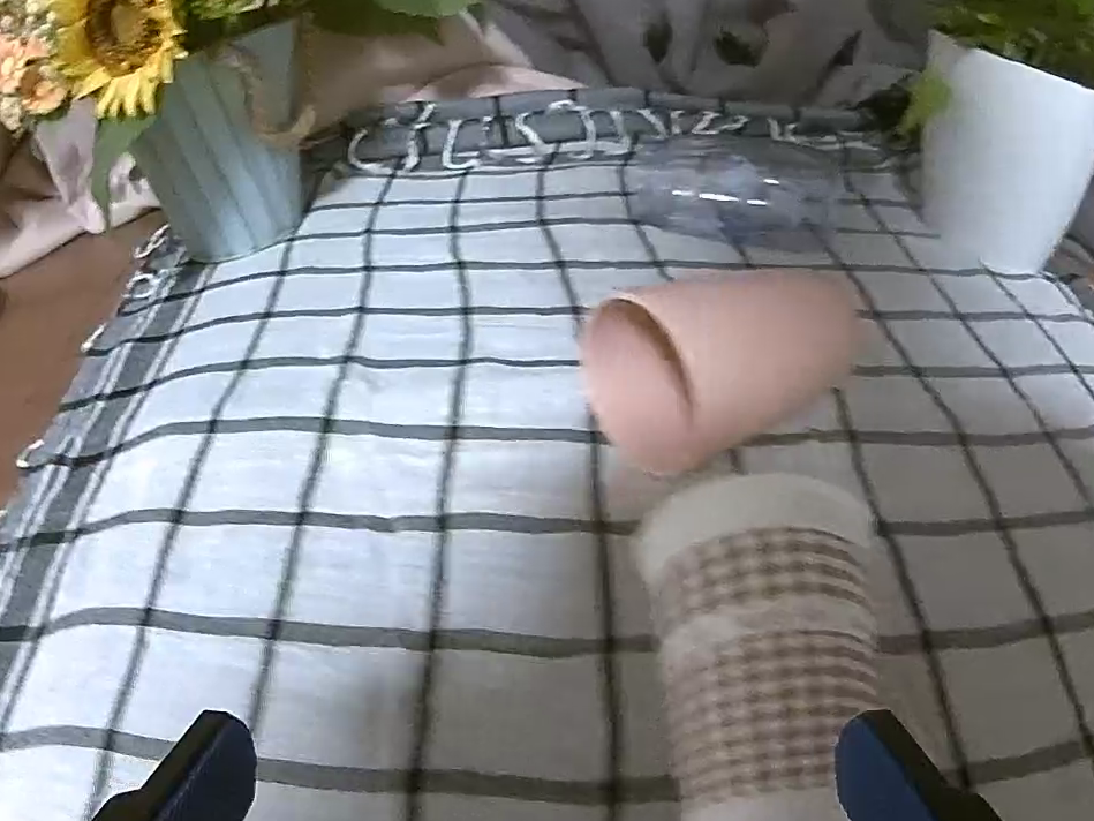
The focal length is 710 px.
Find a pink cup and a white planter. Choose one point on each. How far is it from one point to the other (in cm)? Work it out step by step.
Pink cup: pixel (716, 385), depth: about 23.9 cm
White planter: pixel (1010, 160), depth: about 34.2 cm
Difference in the image plane: about 30.3 cm
Depth difference = 34.2 - 23.9 = 10.3 cm
Distance = sqrt(difference in the image plane^2 + depth difference^2) = sqrt(30.3^2 + 10.3^2) = 32.0 cm
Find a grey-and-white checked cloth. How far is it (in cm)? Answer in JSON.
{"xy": [382, 541], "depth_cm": 26.9}
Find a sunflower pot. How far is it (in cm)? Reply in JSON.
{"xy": [226, 160], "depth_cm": 38.8}
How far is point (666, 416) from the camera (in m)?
0.281
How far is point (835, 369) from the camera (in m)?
0.281
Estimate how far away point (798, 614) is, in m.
0.167
